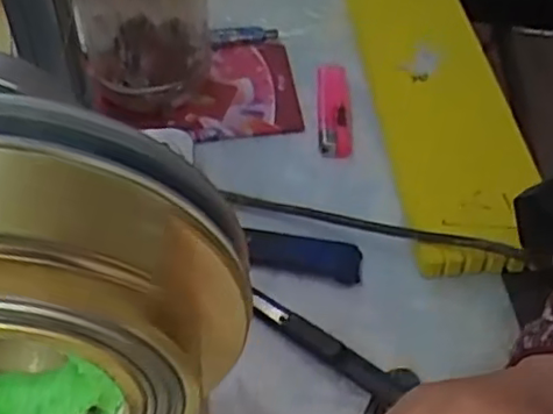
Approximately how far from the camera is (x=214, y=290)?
18.4cm

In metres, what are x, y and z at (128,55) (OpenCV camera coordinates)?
(-0.086, -0.088, 0.434)

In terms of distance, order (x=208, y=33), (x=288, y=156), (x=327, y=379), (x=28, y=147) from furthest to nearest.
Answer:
(x=208, y=33) > (x=288, y=156) > (x=327, y=379) > (x=28, y=147)

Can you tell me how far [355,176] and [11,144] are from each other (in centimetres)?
29.6

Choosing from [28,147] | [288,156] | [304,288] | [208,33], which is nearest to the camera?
[28,147]

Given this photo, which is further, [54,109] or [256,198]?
[256,198]

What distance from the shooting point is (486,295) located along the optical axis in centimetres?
37.7

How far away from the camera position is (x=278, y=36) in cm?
52.3

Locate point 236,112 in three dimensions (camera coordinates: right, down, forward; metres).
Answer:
(-0.025, -0.060, 0.467)

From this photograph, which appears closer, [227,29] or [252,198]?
[252,198]

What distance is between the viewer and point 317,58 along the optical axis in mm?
506

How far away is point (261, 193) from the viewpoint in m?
0.414

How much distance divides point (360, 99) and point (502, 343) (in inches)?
7.34

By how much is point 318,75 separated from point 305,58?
3.9cm

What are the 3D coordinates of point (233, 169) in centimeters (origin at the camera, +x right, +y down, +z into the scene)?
(-2.5, -2.2, 43.5)

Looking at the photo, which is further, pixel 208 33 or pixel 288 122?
pixel 208 33

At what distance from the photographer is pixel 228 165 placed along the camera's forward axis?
1.436ft

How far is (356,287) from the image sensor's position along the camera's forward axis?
0.375m

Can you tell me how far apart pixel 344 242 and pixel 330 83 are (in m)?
0.125

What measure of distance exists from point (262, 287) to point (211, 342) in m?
0.175

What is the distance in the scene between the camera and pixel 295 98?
1.540 feet

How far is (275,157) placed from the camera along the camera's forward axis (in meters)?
0.441

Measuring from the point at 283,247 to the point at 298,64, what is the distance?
0.164 metres
